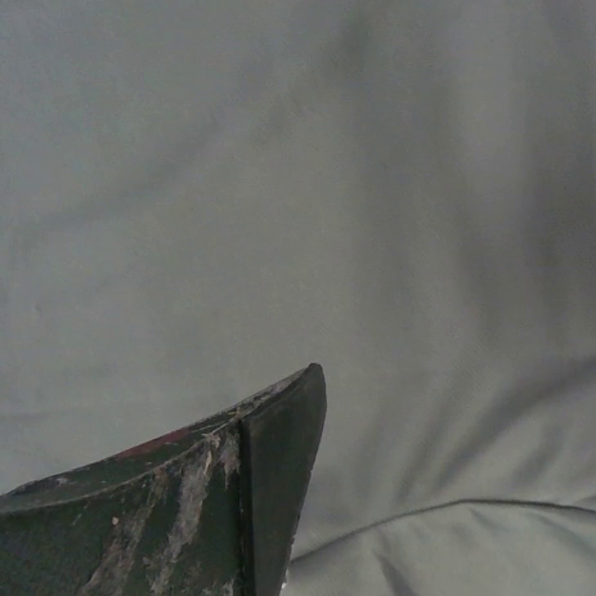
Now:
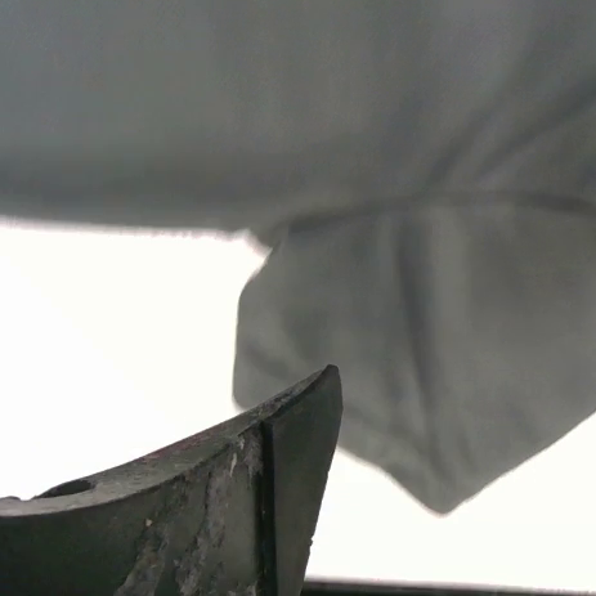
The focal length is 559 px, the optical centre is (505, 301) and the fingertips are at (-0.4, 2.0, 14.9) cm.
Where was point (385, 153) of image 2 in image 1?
[354, 489]
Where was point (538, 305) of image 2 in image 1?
[509, 581]
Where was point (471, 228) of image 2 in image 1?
[438, 531]
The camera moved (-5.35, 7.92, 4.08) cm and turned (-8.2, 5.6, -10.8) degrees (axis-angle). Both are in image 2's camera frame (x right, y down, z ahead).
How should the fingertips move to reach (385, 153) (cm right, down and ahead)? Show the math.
Match in image 1: (354, 489)
Lens distortion: small
Without the rotation = (354, 489) rotated by (8.2, -5.6, 10.8) degrees = (274, 372)
Disparity in y = 372 - 153 = 219 px
Pixels from centre = 372 - 301 = 71 px
Depth = (focal length × move down - pixels from centre × move ahead) / disparity = (559 × 7.92 - 71 × 4.08) / 219 = (4427.28 - 289.68) / 219 = 4137.6 / 219 = 18.9 cm
Right of the camera = (x - centre x) × depth / focal length = (385 - 505) × 18.9 / 559 = -4.1 cm
Down from the camera = (y - centre y) × depth / focal length = (153 - 301) × 18.9 / 559 = -5.0 cm
Offset = (right, down, depth) - fingertips = (-4.1, -5.0, 18.9) - (-0.4, 2.0, 14.9) = (-3.7, -7.0, 4.0) cm
If I closed now, would that point be between the fingertips? no
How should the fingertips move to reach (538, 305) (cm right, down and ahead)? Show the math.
Match in image 1: (509, 581)
Lens distortion: small
Without the rotation = (509, 581) rotated by (8.2, -5.6, 10.8) degrees = (413, 480)
Disparity in y = 480 - 305 = 175 px
Pixels from centre = 480 - 301 = 179 px
Depth = (focal length × move down - pixels from centre × move ahead) / disparity = (559 × 7.92 - 179 × 4.08) / 175 = (4427.28 - 730.32) / 175 = 3696.96 / 175 = 21.1 cm
Right of the camera = (x - centre x) × depth / focal length = (538 - 505) × 21.1 / 559 = 1.2 cm
Down from the camera = (y - centre y) × depth / focal length = (305 - 301) × 21.1 / 559 = 0.2 cm
Offset = (right, down, depth) - fingertips = (1.2, 0.2, 21.1) - (-0.4, 2.0, 14.9) = (1.6, -1.8, 6.2) cm
If I closed now, would that point be between the fingertips? no
